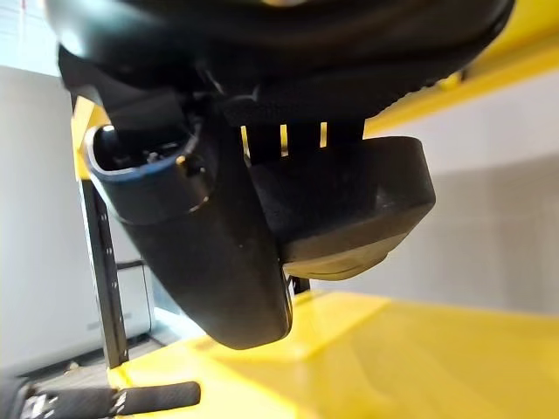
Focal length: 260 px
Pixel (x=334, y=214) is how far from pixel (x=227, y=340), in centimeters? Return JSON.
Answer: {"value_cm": 6}
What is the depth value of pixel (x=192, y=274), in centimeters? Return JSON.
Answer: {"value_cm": 7}
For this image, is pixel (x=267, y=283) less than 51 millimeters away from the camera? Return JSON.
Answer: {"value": false}
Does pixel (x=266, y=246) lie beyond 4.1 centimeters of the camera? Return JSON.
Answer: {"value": true}
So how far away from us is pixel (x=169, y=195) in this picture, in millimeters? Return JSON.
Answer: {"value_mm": 53}
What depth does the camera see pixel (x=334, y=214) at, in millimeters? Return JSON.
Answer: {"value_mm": 82}
